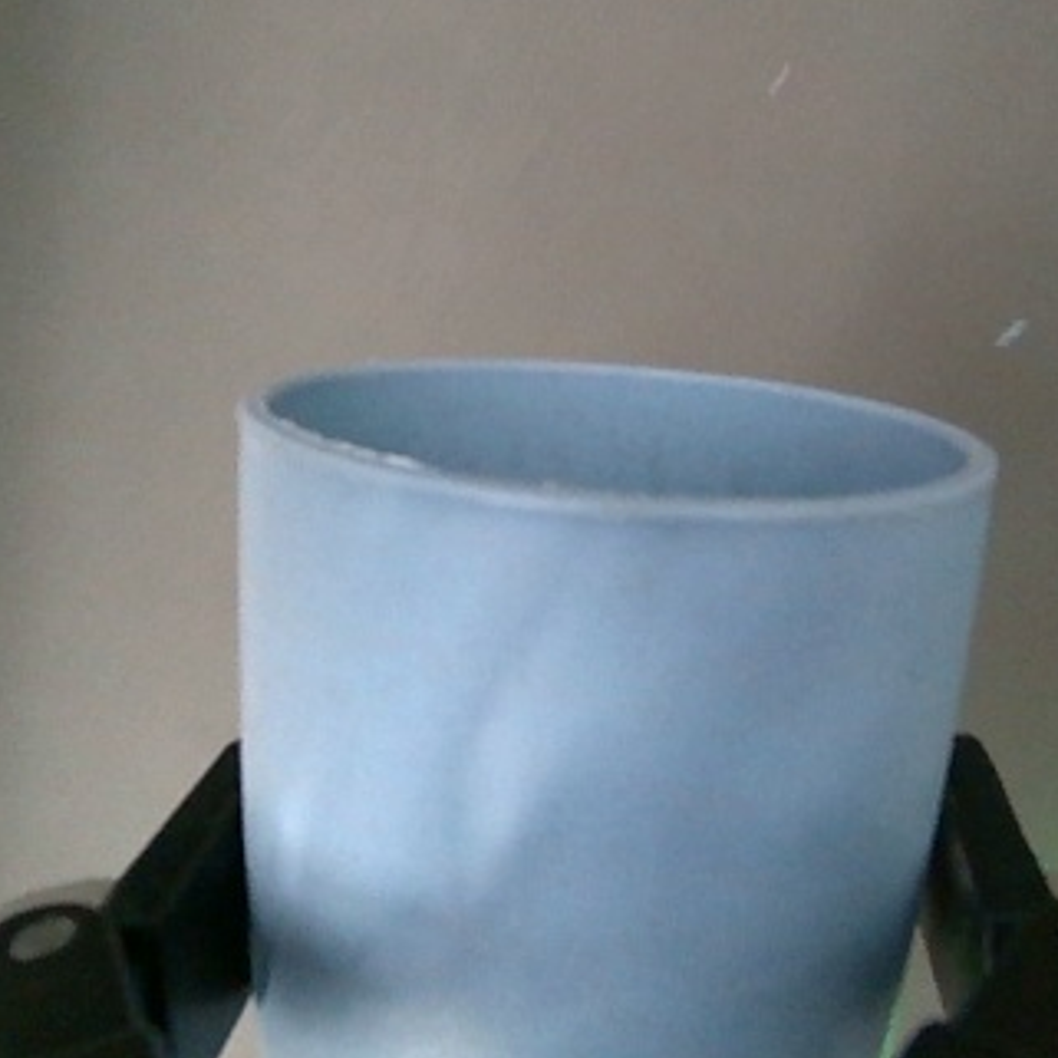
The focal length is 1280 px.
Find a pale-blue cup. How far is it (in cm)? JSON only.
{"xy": [604, 641], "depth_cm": 10.1}
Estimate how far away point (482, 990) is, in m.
0.110
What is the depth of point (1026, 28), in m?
0.501
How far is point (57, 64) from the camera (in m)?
0.567
